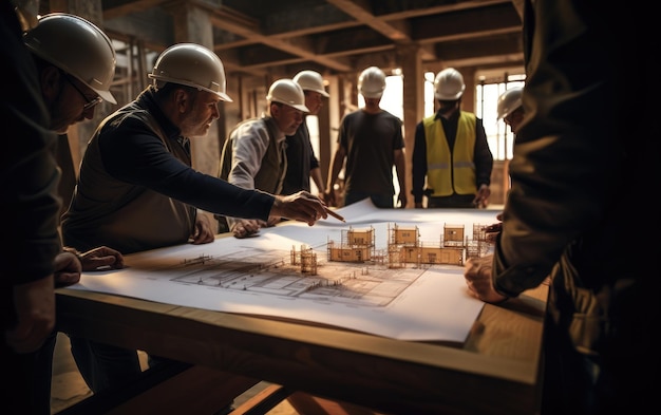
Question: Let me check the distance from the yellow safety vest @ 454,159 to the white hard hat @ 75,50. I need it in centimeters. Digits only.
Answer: 281.9

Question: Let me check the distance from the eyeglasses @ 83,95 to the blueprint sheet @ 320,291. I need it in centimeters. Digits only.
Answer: 88.9

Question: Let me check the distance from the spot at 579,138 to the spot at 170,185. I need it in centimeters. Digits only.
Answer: 116.0

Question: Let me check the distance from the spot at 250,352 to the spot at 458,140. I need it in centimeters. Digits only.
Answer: 305.1

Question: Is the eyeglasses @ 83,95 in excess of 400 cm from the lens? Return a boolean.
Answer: False

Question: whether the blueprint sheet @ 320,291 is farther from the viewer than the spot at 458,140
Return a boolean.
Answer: False

